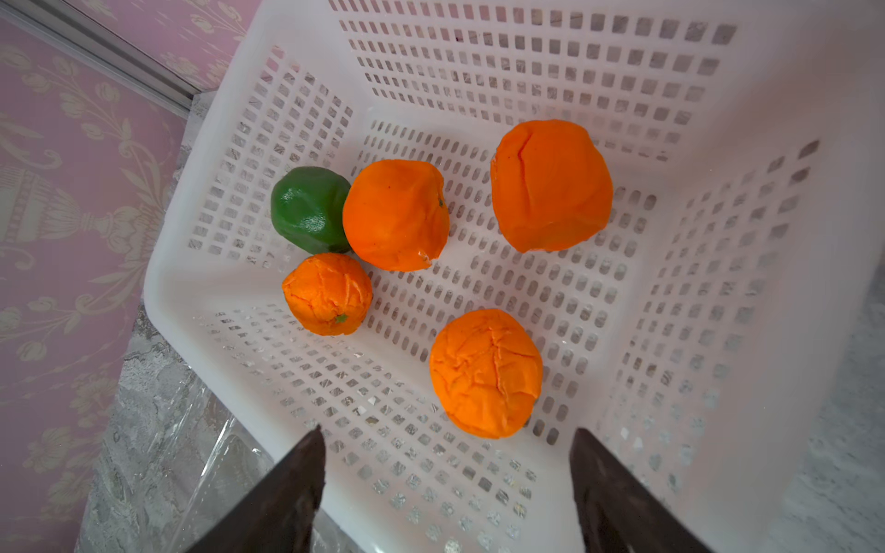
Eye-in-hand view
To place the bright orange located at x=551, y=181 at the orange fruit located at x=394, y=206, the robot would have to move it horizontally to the left in the image.
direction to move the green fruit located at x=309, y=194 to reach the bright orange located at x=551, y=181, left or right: right
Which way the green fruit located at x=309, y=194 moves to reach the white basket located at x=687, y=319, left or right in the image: right.
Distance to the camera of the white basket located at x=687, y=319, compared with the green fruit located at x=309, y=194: closer.
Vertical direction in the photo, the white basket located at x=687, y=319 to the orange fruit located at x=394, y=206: up.
